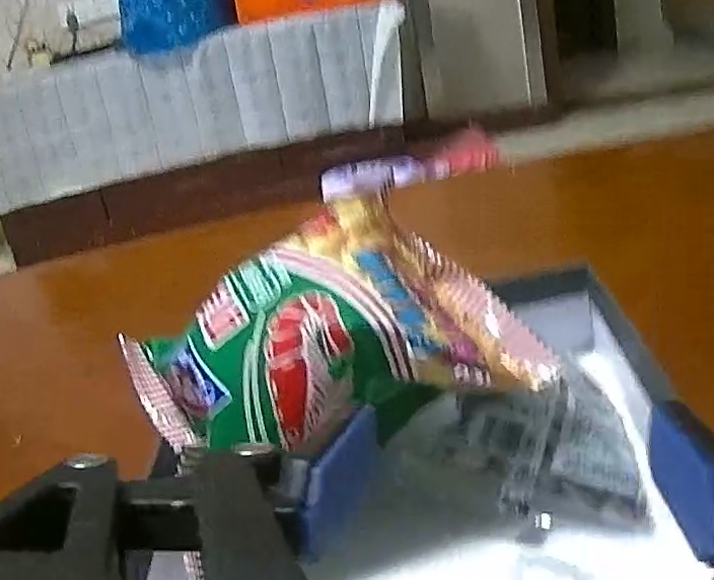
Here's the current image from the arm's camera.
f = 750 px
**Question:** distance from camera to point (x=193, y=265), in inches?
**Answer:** 20.1

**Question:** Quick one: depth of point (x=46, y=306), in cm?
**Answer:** 49.8

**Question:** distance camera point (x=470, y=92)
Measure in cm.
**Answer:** 232.3

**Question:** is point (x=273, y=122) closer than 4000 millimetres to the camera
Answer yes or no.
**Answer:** Yes.

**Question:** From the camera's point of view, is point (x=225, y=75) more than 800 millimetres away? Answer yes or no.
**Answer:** Yes.

